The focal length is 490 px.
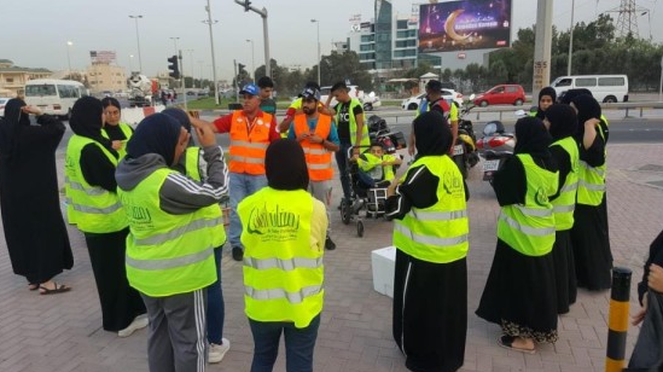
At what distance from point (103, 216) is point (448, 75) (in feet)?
200

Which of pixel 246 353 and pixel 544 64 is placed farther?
pixel 544 64

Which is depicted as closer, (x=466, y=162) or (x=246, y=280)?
(x=246, y=280)

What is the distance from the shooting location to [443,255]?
10.7 feet

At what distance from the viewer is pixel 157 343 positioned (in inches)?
117

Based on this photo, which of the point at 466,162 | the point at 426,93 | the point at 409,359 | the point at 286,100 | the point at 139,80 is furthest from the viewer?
the point at 286,100

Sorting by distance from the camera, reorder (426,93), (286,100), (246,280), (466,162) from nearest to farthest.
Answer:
(246,280)
(426,93)
(466,162)
(286,100)

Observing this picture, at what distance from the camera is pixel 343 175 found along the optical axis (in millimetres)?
7283

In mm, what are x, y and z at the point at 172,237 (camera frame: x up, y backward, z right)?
(-282, -2730, -877)

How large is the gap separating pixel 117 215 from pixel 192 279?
1.69 m

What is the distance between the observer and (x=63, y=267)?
207 inches

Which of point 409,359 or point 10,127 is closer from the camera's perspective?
point 409,359

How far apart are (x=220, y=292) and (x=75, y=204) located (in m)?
1.63

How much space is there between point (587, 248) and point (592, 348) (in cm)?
119

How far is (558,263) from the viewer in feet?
13.1

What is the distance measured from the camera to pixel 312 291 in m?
2.73

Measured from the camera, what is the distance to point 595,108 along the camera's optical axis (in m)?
4.67

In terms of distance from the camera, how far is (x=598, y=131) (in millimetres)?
4653

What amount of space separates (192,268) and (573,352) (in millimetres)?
2889

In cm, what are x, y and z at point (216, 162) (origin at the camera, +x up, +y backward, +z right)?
(15, -308, -71)

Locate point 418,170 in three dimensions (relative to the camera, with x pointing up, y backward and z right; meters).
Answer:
(0.10, -3.18, 0.56)

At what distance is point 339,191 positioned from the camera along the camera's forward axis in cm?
982

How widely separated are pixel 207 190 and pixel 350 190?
4634 millimetres
